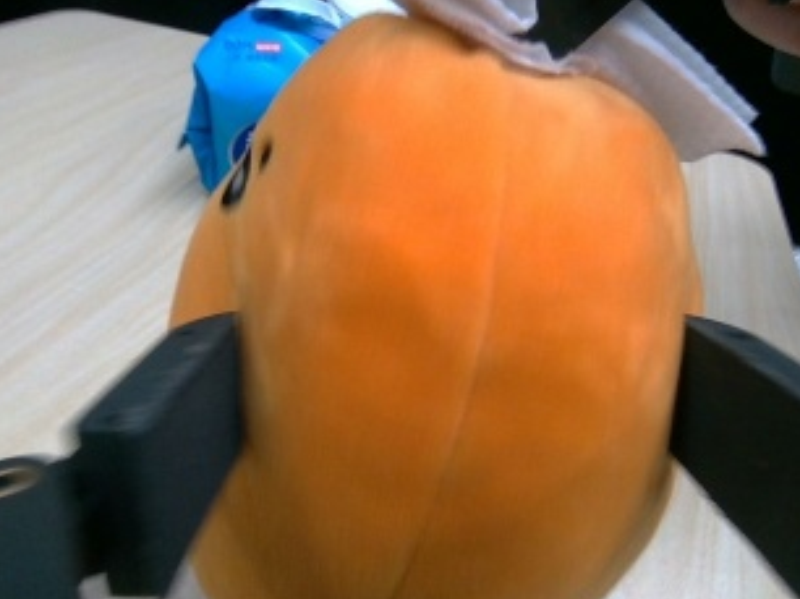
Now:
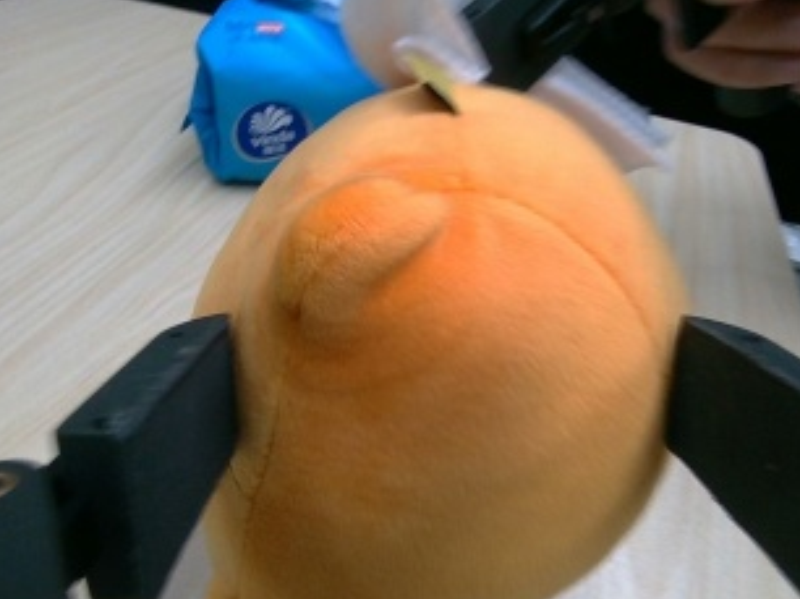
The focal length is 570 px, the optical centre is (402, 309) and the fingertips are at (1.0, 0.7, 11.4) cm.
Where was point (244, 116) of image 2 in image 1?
[240, 135]
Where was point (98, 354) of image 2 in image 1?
[79, 374]
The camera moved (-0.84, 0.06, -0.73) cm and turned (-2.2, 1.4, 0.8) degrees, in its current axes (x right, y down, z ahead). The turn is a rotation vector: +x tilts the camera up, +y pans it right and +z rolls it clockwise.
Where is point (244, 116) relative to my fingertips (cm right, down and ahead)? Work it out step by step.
In image 1: (240, 135)
Lens distortion: small
Corrected for the turn = (240, 135) rotated by (2.2, -1.4, -0.8) degrees = (220, 112)
Parallax in x = 220 - 244 = -24 px
Pixels from centre = 220 - 402 = -182 px
Depth = (focal length * move right - pixels from centre * move ahead) / parallax = (570 * (-0.84) - (-182) * (-0.73)) / (-24) = (-478.8 - 132.86) / (-24) = -611.66 / (-24) = 25.5 cm
Right of the camera = (x - centre x) * depth / focal length = (244 - 402) * 25.5 / 570 = -7.1 cm
Down from the camera = (y - centre y) * depth / focal length = (116 - 309) * 25.5 / 570 = -8.6 cm
Offset = (right, down, depth) - fingertips = (-7.1, -8.6, 25.5) - (1.0, 0.7, 11.4) = (-8.1, -9.3, 14.1) cm
Between the fingers? no
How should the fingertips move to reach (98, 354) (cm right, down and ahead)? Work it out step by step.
In image 1: (79, 374)
Lens distortion: small
Corrected for the turn = (79, 374) rotated by (2.2, -1.4, -0.8) degrees = (62, 357)
Parallax in x = 62 - 98 = -36 px
Pixels from centre = 62 - 402 = -340 px
Depth = (focal length * move right - pixels from centre * move ahead) / parallax = (570 * (-0.84) - (-340) * (-0.73)) / (-36) = (-478.8 - 248.2) / (-36) = -727 / (-36) = 20.2 cm
Right of the camera = (x - centre x) * depth / focal length = (98 - 402) * 20.2 / 570 = -10.8 cm
Down from the camera = (y - centre y) * depth / focal length = (354 - 309) * 20.2 / 570 = 1.6 cm
Offset = (right, down, depth) - fingertips = (-10.8, 1.6, 20.2) - (1.0, 0.7, 11.4) = (-11.8, 0.9, 8.8) cm
Between the fingers? no
